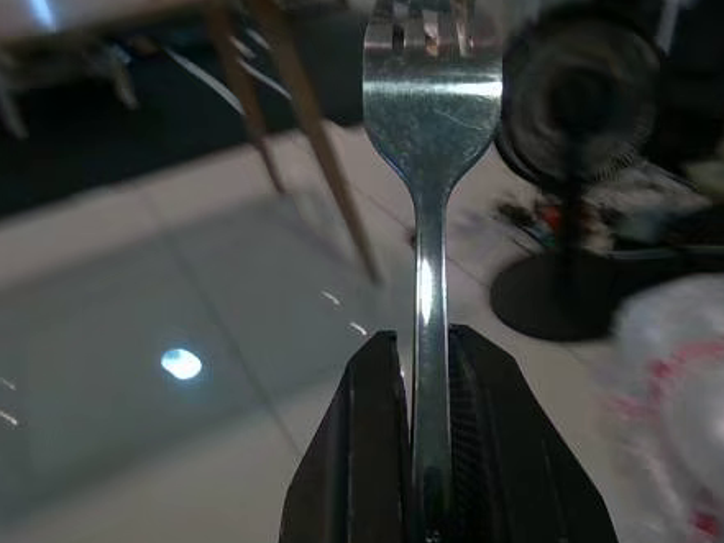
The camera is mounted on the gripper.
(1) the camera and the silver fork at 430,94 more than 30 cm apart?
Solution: No
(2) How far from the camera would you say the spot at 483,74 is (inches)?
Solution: About 4.8 in
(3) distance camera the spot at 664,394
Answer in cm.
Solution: About 88.3 cm
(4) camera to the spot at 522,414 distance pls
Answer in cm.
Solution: About 8.2 cm
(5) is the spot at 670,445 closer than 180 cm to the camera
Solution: Yes
